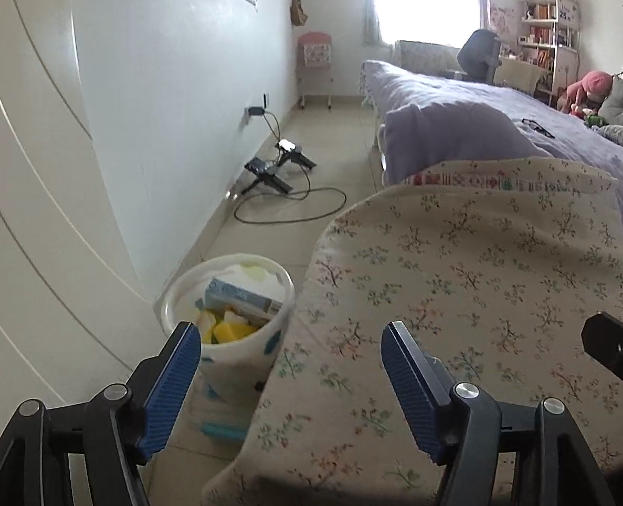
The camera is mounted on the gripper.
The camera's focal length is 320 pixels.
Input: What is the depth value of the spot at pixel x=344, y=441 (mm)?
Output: about 260 millimetres
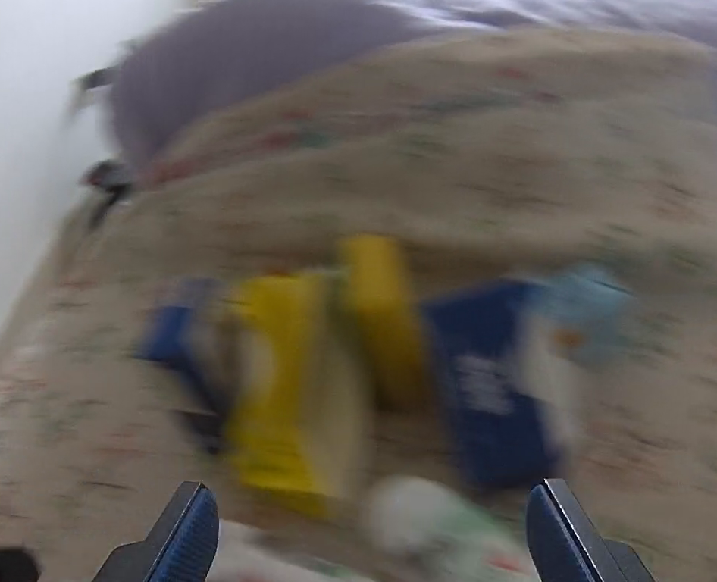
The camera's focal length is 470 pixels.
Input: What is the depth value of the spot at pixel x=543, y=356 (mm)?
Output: about 242 millimetres
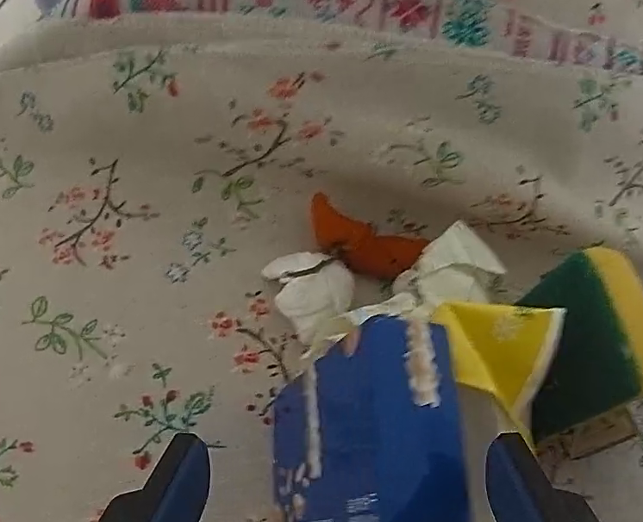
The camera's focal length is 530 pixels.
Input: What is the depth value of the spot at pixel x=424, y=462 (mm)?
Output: about 117 millimetres
